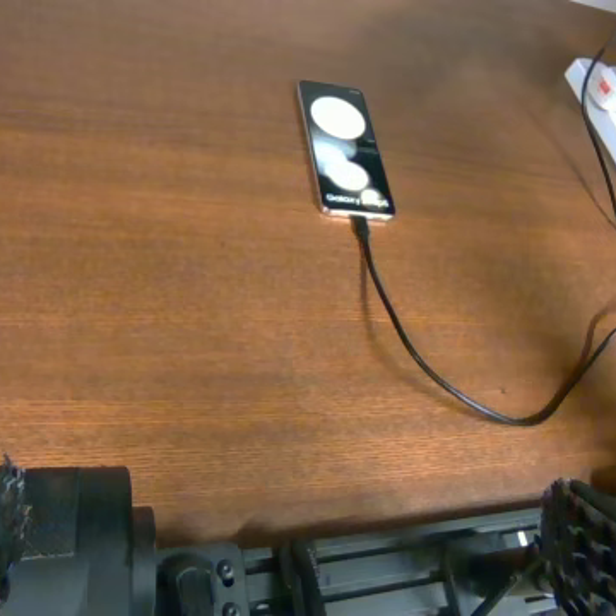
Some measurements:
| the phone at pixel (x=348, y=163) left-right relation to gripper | Right |
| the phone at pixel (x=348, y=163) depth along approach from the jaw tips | 445 millimetres |
